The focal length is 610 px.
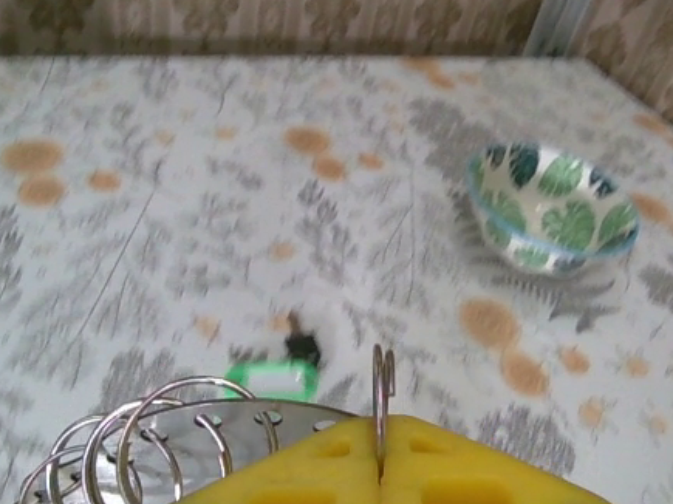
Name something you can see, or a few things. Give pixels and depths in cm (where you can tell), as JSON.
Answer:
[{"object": "patterned bowl", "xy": [553, 211], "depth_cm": 45.6}, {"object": "keyring", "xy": [135, 466]}]

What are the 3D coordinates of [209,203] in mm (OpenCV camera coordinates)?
(-87, -34, 422)

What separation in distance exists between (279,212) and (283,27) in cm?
32.8

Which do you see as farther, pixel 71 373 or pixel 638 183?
pixel 638 183

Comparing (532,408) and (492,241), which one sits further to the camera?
(492,241)

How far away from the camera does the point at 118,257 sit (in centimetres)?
37.2

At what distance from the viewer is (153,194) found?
0.420m

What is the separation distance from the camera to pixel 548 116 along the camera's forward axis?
61.3 centimetres

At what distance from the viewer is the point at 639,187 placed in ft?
1.779

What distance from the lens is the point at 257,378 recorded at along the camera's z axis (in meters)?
0.320

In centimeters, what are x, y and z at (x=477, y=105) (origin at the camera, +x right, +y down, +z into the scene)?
(14.3, -14.9, 60.1)

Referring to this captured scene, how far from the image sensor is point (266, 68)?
1.900 ft

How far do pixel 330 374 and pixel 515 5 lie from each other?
619 mm

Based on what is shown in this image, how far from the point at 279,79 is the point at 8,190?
0.263 meters

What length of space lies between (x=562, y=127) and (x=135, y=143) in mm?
411

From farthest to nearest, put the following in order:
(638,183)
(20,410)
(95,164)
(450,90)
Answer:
1. (450,90)
2. (638,183)
3. (95,164)
4. (20,410)

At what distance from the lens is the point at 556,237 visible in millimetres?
445

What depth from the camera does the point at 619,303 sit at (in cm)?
41.9
